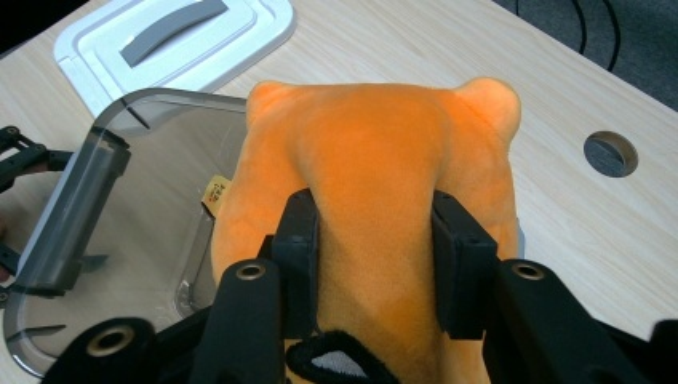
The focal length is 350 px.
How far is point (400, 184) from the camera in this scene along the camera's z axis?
0.284ft

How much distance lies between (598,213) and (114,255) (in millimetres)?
442

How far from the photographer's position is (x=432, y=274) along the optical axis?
0.280 ft

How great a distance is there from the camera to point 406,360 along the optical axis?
0.083 meters

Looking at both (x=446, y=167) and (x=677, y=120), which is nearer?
(x=446, y=167)

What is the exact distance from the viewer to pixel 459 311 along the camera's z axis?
0.077 meters

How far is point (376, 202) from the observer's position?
85 millimetres

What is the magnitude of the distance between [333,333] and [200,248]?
261 mm

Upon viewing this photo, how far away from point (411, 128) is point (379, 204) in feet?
0.081

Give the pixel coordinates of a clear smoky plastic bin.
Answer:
[120, 240]

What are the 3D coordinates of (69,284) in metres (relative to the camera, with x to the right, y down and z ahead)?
(-0.155, 0.053, 0.198)

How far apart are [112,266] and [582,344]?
0.354 metres

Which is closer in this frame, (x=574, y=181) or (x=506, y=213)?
(x=506, y=213)

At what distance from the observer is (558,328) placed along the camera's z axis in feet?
0.180

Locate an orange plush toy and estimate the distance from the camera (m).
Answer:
(376, 151), 0.090 m

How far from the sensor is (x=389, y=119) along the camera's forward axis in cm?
9.6

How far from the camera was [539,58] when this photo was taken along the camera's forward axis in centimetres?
37.2

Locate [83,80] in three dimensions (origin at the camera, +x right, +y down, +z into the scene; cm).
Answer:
(-26.8, -11.7, 36.3)

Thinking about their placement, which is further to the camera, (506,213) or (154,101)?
(154,101)
